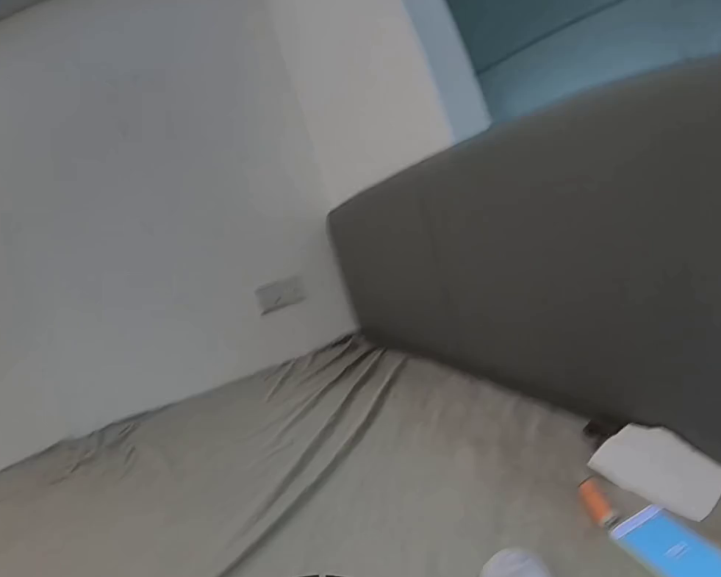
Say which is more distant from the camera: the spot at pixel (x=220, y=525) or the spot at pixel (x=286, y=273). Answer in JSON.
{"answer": "spot at pixel (x=286, y=273)"}
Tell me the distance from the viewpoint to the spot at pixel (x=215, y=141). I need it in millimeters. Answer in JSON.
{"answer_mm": 1495}
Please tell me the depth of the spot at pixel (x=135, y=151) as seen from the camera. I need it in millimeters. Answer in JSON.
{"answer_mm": 1387}
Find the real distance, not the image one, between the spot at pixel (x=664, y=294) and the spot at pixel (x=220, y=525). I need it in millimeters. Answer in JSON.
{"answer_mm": 731}
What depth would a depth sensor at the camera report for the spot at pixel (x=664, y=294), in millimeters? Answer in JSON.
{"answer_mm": 441}
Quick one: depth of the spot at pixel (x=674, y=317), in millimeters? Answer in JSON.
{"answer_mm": 433}
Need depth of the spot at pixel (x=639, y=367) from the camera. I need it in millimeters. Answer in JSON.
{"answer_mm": 497}
